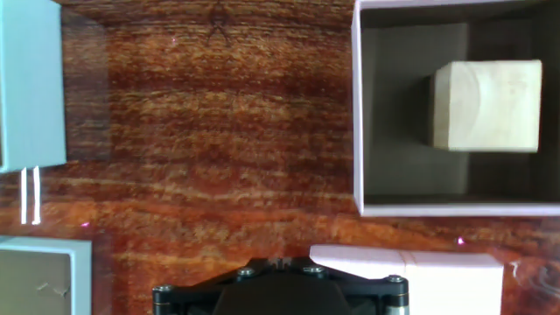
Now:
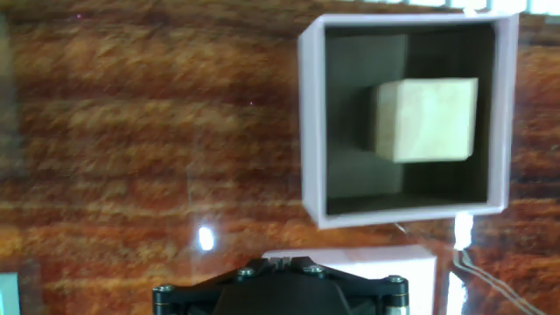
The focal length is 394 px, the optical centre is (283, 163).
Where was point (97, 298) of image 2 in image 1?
[155, 273]
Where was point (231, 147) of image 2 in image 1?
[282, 136]
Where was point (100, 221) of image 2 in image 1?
[163, 200]
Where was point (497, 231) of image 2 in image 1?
out of view
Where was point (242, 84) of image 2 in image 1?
[295, 75]
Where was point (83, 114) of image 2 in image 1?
[153, 103]
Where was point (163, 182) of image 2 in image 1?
[218, 168]
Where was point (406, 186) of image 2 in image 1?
[471, 185]
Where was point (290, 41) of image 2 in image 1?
[339, 34]
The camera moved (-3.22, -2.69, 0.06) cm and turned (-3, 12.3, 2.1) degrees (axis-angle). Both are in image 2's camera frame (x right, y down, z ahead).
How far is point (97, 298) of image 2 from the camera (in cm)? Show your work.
Same point in image 1: (155, 273)
Lens distortion: small
Without the rotation = (155, 273) rotated by (3, -12.3, -2.1) degrees = (60, 267)
Parallax in x = 60 - 97 = -37 px
Pixels from centre = 60 - 283 = -223 px
Depth = (focal length * move right - pixels from centre * move ahead) / parallax = (394 * (-3.22) - (-223) * 0.06) / (-37) = (-1268.68 - (-13.38)) / (-37) = -1255.3 / (-37) = 33.9 cm
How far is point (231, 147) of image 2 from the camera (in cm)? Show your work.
Same point in image 1: (282, 136)
Lens distortion: small
Without the rotation = (282, 136) rotated by (3, -12.3, -2.1) degrees = (194, 116)
Parallax in x = 194 - 231 = -37 px
Pixels from centre = 194 - 283 = -89 px
Depth = (focal length * move right - pixels from centre * move ahead) / parallax = (394 * (-3.22) - (-89) * 0.06) / (-37) = (-1268.68 - (-5.34)) / (-37) = -1263.34 / (-37) = 34.1 cm
